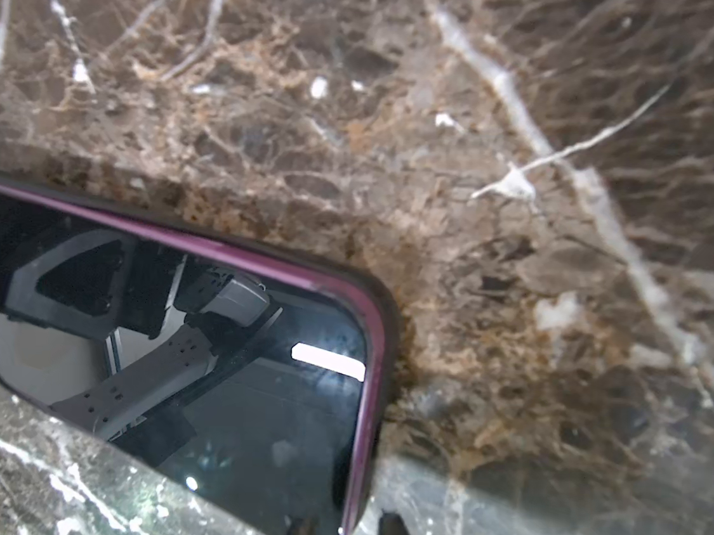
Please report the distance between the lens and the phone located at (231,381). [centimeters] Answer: 11.0
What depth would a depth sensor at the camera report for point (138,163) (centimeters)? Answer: 11.9
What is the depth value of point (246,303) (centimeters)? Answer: 10.2
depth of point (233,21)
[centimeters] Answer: 10.0
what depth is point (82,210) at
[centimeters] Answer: 11.6
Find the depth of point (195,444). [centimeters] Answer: 12.2
